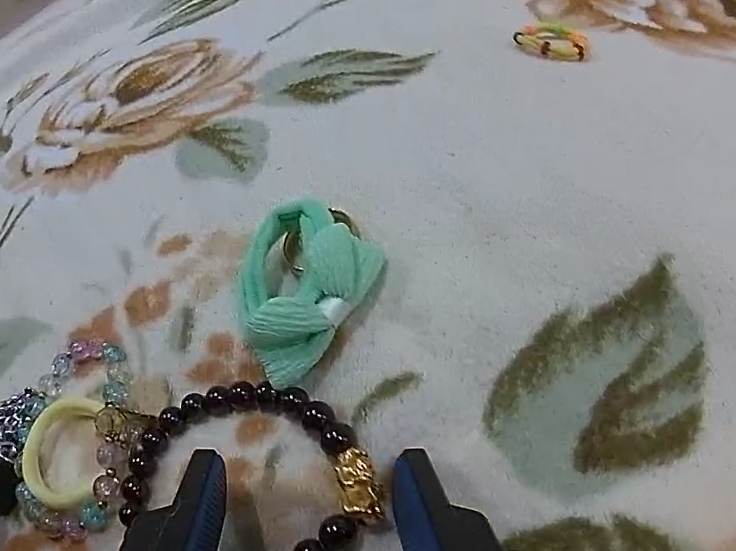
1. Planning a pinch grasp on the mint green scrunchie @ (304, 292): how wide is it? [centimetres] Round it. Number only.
4
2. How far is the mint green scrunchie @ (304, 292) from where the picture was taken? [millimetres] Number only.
144
